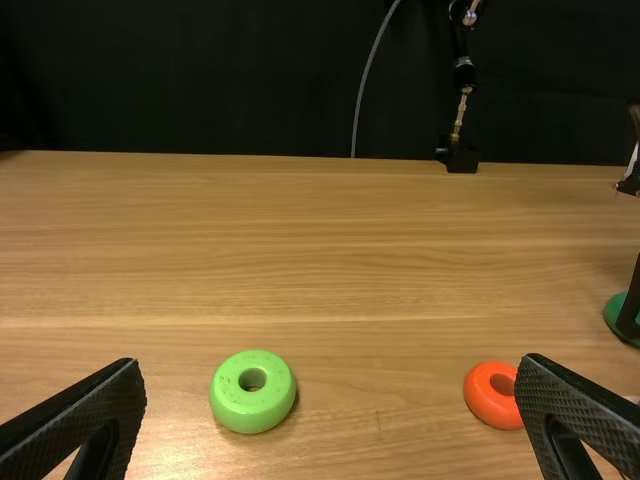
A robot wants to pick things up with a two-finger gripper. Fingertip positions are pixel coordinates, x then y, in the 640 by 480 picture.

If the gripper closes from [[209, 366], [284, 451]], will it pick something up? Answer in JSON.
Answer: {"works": true}

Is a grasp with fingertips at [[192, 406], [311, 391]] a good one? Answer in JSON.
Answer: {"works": true}

